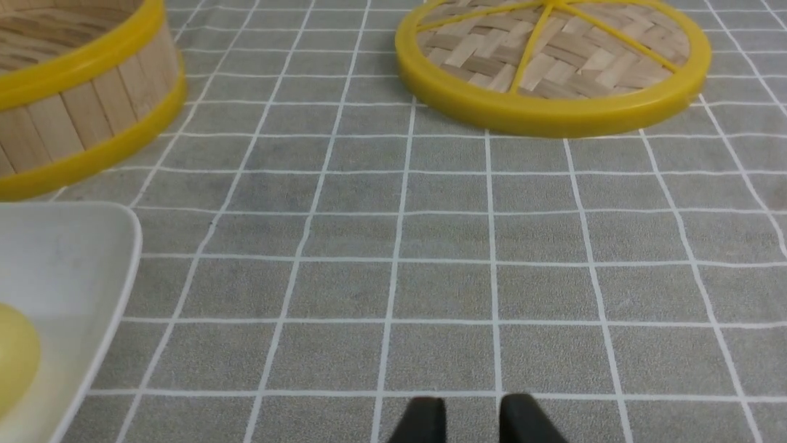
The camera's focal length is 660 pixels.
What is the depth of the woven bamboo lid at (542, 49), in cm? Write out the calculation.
True span ~ 18.7 cm
Edges: (421, 49), (689, 49)
Span in the image = 689 - 421 = 268 px
Distance from the camera = focal length * true span / span in the image = 660 * 18.7 / 268 = 46.1 cm
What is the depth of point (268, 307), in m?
0.308
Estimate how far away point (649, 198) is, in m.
0.369
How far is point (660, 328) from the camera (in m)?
0.296
